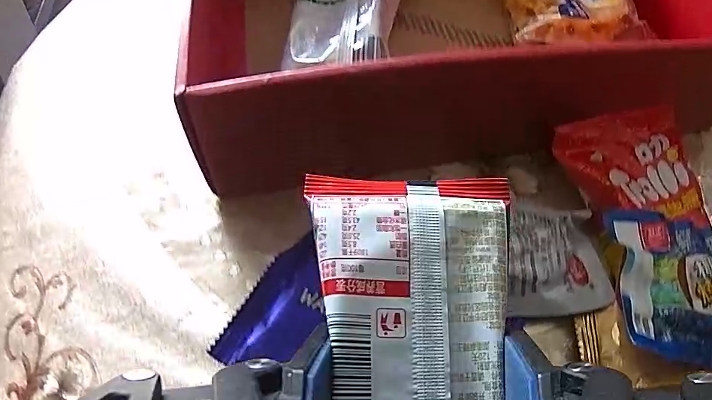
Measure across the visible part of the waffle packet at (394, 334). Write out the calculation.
Actual size ~ 4.5 cm
Edge pixels: (330, 335), (502, 334)
Size in the image = sqrt((502 - 330)**2 + (335 - 334)**2) = 172 px
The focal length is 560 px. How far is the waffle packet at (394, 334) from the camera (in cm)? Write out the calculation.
Distance = focal length * actual size / size in the image = 560 * 4.5 / 172 = 14.7 cm
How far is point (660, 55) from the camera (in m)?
0.23
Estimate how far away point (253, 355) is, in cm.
19.4
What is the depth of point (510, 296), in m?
0.22
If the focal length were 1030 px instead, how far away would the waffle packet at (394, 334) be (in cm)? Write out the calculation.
Distance = focal length * actual size / size in the image = 1030 * 4.5 / 172 = 26.9 cm
